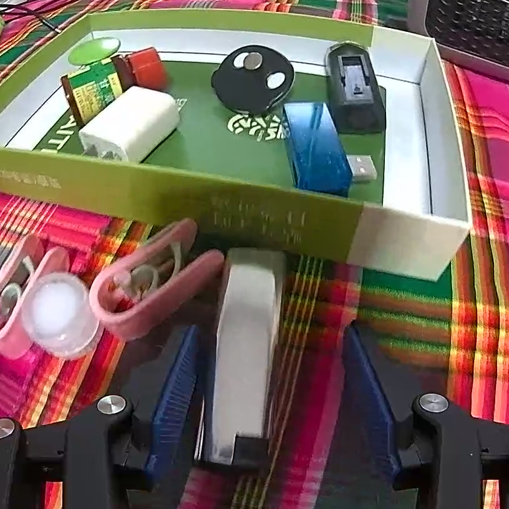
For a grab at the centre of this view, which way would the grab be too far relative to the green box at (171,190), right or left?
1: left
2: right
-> 2
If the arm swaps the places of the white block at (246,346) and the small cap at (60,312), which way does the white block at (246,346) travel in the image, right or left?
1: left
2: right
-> 1
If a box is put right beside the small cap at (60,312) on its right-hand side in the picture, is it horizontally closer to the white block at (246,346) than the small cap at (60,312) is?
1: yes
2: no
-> 1
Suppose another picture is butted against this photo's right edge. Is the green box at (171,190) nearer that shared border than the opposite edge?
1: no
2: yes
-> 1
